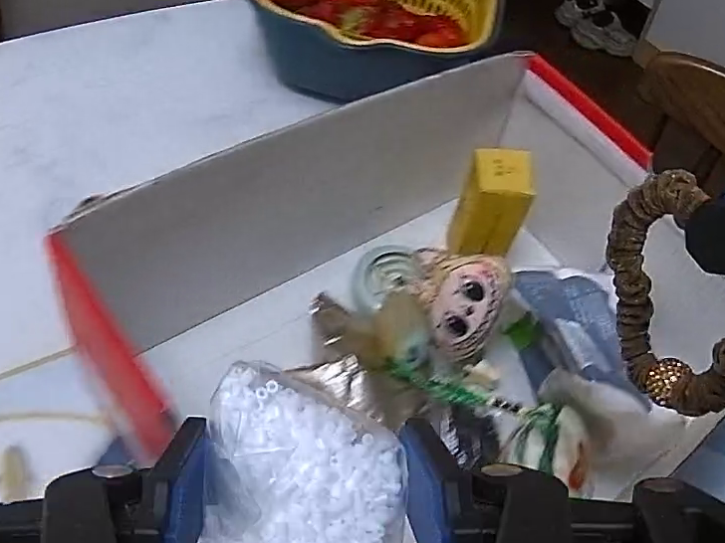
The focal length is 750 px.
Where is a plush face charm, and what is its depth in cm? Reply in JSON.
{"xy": [465, 288], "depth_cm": 35.9}
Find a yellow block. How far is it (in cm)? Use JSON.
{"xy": [499, 190], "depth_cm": 37.7}
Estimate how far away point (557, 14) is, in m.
2.104
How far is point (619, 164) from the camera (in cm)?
37.2
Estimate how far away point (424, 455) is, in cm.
13.1
